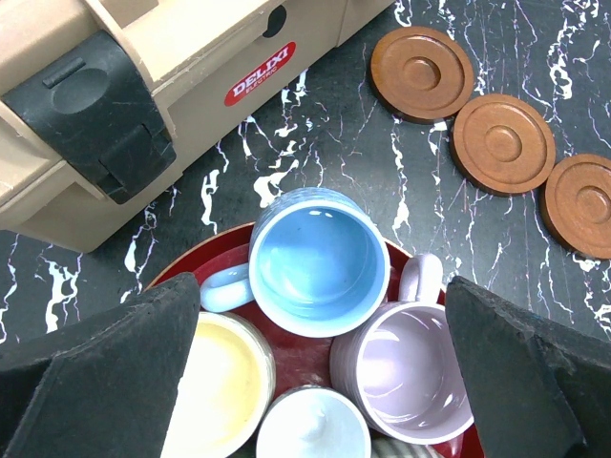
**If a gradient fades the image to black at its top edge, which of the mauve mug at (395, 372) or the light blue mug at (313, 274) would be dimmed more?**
The light blue mug.

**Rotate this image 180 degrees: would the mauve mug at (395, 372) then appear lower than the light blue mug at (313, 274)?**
No.

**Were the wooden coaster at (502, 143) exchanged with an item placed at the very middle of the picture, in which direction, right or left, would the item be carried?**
Right.

